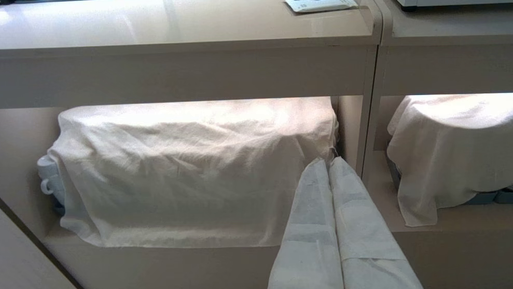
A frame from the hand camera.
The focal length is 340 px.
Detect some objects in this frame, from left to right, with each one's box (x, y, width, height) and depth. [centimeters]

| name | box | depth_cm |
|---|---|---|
| white cup | [37, 155, 28, 50] | 86.2 |
| white cloth | [48, 97, 289, 151] | 85.8 |

